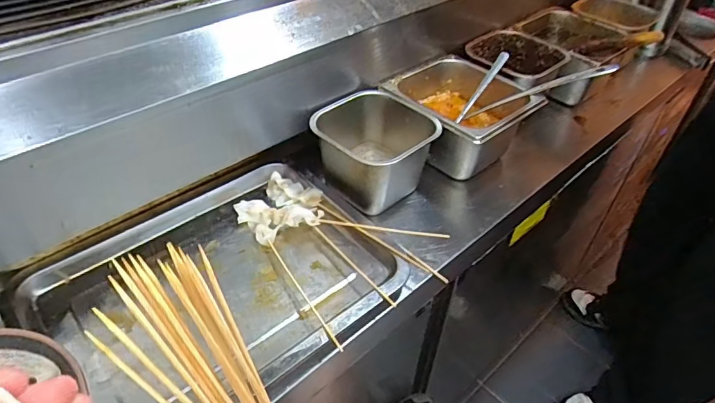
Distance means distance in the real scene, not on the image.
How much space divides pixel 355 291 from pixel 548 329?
3.220 ft

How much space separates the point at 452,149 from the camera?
0.621 meters

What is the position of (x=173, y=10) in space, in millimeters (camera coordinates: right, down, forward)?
(-185, -192, 488)

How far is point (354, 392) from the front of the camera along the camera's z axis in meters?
0.655

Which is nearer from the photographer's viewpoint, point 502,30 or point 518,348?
point 502,30

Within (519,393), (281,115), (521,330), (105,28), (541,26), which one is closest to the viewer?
(105,28)

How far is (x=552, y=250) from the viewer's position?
1.326 meters

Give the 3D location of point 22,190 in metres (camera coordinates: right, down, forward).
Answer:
(-0.391, -0.013, 0.565)

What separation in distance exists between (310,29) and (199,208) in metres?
0.249

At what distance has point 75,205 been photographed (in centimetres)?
60.8

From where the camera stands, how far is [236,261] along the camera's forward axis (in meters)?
0.536

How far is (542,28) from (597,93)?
0.523 feet

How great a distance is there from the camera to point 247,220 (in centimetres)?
56.3

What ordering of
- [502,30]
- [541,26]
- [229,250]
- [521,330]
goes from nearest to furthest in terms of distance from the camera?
[229,250], [502,30], [541,26], [521,330]

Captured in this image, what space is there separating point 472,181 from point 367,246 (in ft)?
0.715

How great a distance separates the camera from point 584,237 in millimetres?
1274

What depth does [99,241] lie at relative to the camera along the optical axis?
52.4 centimetres

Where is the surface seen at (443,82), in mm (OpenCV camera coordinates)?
(127, -176, 713)

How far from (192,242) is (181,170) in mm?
174

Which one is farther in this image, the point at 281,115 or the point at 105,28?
the point at 281,115

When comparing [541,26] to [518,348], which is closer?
[541,26]

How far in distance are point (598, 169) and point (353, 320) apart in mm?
841

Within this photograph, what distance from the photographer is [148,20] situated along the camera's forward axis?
1.544ft
